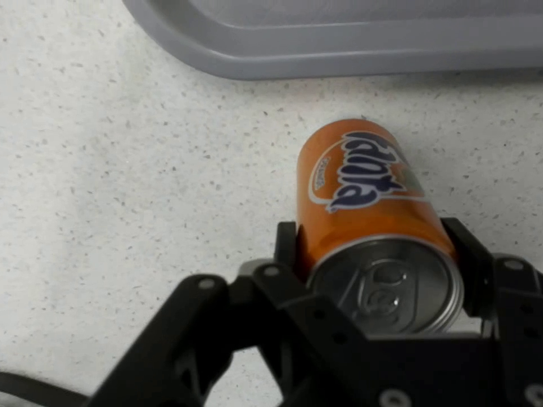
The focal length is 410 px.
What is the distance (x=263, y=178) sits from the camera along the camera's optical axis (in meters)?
0.236

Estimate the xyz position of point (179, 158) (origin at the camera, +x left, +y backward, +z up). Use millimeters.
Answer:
(52, -234, 25)

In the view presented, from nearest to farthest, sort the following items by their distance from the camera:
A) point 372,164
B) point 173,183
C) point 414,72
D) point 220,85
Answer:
point 372,164
point 414,72
point 220,85
point 173,183

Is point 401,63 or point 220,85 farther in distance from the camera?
point 220,85

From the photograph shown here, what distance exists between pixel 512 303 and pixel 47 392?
1.199ft

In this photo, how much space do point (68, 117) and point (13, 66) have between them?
3.3 cm

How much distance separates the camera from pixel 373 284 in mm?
140

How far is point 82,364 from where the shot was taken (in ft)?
1.096

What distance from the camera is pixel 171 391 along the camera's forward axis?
0.081m

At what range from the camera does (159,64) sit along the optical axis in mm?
207

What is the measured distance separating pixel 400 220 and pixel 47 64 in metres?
0.189

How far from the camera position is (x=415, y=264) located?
0.136 m

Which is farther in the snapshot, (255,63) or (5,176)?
(5,176)

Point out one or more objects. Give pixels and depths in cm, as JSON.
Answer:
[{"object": "orange Fanta can", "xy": [361, 176], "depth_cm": 15.5}, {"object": "grey tray", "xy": [379, 48], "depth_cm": 17.9}]

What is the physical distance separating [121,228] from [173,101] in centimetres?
9.2

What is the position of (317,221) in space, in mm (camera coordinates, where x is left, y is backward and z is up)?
(-16, -148, -6)

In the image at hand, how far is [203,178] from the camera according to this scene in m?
0.239

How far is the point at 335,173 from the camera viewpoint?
163 mm
